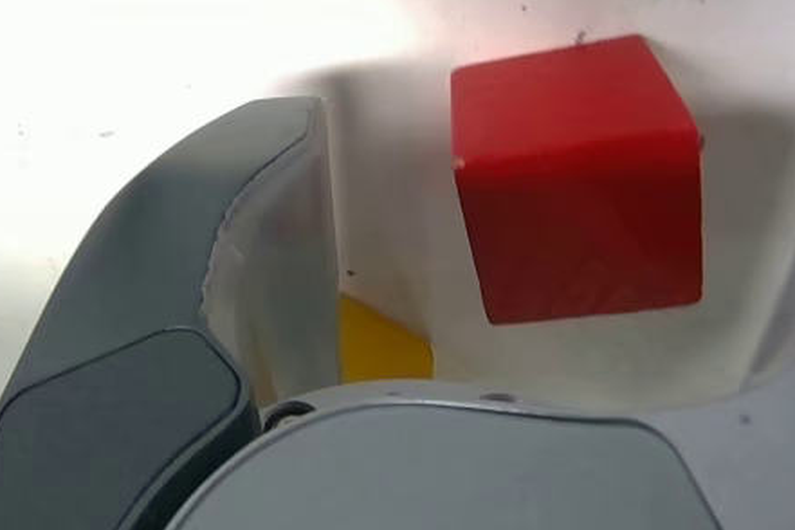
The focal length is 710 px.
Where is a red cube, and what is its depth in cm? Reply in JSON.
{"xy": [575, 137], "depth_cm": 11.8}
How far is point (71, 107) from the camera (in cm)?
17.5
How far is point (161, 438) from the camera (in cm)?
6.5
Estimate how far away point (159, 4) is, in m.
0.157
